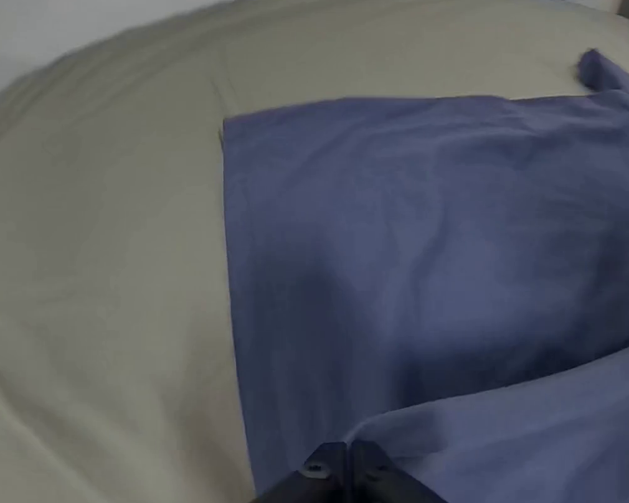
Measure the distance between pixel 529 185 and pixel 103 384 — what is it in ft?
1.16

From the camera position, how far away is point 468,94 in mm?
337

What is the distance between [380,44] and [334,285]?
14.35 inches

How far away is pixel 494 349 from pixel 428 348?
4.1 centimetres

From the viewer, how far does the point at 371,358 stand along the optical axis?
18.8cm

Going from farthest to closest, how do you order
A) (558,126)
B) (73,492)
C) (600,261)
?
1. (558,126)
2. (600,261)
3. (73,492)

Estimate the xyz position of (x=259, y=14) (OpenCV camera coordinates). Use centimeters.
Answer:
(-10.5, -42.4, 54.2)

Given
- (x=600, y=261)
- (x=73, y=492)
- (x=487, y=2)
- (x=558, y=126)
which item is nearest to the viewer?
(x=73, y=492)

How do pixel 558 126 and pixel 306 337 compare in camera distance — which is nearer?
pixel 306 337

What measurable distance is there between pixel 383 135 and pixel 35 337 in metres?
0.33

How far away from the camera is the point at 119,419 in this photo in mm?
180

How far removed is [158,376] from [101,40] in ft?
2.72

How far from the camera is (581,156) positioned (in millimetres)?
278

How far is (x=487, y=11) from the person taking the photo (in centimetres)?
52.3

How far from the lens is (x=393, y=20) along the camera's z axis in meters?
0.48

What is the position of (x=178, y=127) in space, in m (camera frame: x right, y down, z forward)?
(-0.141, -0.129, 0.339)

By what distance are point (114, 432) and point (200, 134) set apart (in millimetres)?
268

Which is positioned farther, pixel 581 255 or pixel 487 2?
pixel 487 2

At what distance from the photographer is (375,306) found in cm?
20.9

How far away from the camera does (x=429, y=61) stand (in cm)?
38.3

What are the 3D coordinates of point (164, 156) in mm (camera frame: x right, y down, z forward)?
(-142, -92, 313)

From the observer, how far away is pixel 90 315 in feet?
0.73

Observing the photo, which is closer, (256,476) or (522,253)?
(256,476)
